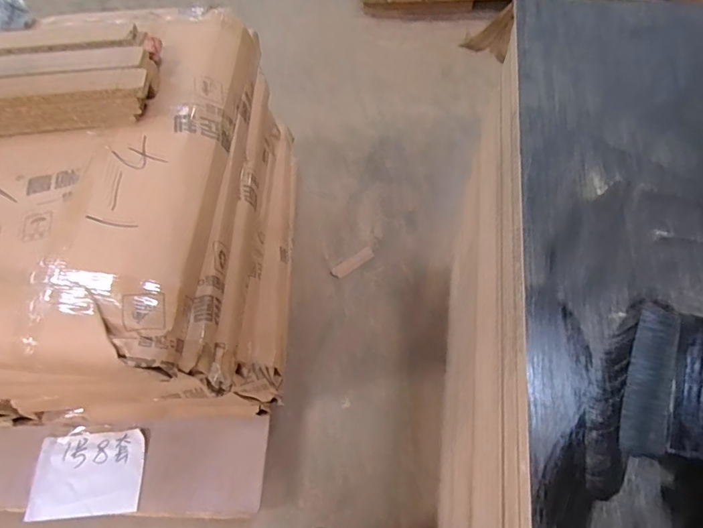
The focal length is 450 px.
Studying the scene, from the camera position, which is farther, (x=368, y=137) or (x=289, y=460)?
(x=368, y=137)

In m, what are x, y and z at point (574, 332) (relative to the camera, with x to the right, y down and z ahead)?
(0.262, 0.081, 0.523)

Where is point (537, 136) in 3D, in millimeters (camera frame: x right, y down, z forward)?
(279, -192, 670)

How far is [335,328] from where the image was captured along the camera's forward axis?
4.991 ft

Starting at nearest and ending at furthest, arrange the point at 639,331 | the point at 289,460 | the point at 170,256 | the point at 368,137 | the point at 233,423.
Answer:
the point at 639,331 → the point at 170,256 → the point at 233,423 → the point at 289,460 → the point at 368,137

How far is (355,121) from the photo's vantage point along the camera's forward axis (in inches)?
78.49

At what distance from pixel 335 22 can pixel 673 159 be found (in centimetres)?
210.2

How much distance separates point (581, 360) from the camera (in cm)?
50.9

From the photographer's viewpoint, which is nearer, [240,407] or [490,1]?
[240,407]

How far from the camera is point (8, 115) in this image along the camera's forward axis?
0.803 m

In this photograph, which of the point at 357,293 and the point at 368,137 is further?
the point at 368,137

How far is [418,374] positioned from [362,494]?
0.376 meters

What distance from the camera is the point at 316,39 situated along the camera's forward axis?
228.4 centimetres

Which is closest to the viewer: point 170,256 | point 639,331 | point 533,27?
point 639,331

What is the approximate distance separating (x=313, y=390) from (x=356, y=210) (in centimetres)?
70.4

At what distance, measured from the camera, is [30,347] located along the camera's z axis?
0.621 m

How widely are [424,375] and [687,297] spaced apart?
908 millimetres

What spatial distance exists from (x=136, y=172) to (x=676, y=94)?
0.890 metres

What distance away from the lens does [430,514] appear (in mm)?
1192

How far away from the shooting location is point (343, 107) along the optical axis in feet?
6.728

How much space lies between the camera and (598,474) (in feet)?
1.469

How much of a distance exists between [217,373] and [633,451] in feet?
2.103

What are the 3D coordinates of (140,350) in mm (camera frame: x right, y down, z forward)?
(-299, 123, 630)
